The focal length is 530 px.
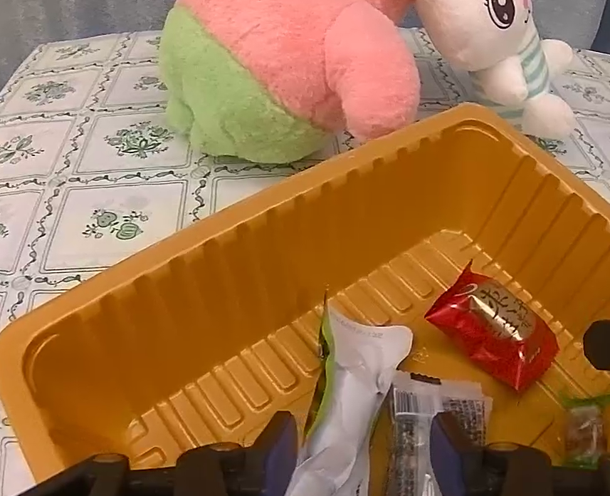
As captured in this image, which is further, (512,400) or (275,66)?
(275,66)

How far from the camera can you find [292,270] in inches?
9.63

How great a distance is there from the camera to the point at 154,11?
0.667 metres

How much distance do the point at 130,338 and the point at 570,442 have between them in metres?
0.197

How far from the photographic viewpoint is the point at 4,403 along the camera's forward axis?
0.525 feet

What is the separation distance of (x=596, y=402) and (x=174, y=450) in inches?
7.96

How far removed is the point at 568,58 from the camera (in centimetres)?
39.2

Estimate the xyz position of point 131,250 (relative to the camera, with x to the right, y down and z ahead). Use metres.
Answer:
(-0.100, 0.000, 0.293)

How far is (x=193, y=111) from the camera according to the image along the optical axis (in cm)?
31.3

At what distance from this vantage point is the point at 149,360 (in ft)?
0.705

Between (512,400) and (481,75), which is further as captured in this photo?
(481,75)

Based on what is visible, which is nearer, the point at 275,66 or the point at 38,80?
the point at 275,66

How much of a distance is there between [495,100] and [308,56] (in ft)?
0.503

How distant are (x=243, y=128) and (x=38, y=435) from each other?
20.1 cm

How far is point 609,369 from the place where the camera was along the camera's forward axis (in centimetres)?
16.9

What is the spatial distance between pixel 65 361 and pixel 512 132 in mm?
242

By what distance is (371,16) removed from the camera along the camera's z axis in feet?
0.926

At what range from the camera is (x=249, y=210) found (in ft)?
0.719

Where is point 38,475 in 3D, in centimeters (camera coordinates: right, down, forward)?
(-8.8, 7.0, 14.4)

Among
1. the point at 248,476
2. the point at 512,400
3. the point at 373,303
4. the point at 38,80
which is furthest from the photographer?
the point at 38,80

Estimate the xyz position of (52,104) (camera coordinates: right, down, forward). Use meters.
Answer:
(-0.216, -0.124, 0.405)

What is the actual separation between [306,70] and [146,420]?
0.194 metres

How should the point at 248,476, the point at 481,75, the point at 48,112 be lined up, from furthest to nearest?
1. the point at 48,112
2. the point at 481,75
3. the point at 248,476
